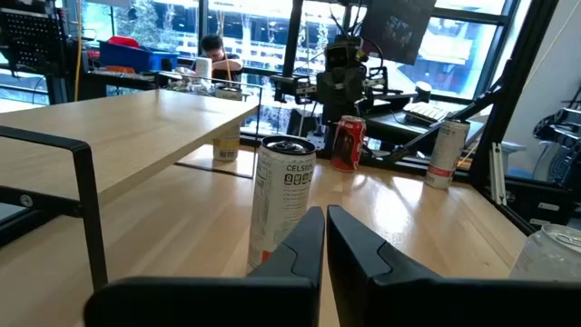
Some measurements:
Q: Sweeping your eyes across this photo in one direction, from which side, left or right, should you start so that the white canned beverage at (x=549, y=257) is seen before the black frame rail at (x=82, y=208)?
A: right
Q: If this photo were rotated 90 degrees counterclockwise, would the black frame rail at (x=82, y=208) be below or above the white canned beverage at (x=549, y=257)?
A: below
